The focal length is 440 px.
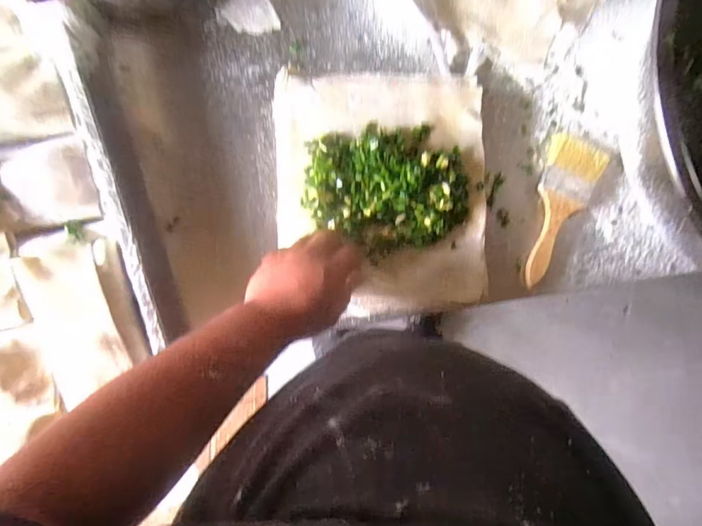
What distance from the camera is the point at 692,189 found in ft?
1.294

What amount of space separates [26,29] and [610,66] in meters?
0.691

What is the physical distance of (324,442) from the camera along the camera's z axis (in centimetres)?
26.4

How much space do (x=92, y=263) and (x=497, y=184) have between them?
1.555 ft

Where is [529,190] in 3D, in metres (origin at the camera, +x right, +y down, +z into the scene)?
(0.236, -0.095, 0.554)

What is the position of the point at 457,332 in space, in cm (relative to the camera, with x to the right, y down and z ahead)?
(35.4, 22.8, 140.7)

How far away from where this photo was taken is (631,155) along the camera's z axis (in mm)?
544

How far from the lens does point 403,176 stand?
486mm

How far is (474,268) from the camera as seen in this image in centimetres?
51.6

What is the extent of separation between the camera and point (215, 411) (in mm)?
374

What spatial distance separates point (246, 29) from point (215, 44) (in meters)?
0.041

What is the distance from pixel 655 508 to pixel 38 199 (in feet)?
5.782

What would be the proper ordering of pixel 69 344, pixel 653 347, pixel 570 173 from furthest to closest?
pixel 653 347 > pixel 570 173 > pixel 69 344

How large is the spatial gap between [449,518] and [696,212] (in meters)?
0.379

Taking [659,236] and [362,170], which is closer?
[362,170]

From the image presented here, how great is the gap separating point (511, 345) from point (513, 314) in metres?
0.103

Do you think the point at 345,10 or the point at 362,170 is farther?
the point at 345,10

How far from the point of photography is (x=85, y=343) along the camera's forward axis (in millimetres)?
471

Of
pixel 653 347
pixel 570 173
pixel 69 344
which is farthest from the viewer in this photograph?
pixel 653 347

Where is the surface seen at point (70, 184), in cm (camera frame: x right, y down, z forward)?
(-30.2, -8.6, 50.6)

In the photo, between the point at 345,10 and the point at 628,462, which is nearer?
the point at 345,10

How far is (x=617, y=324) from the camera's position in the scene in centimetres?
137.4

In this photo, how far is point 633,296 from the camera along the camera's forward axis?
1.350m
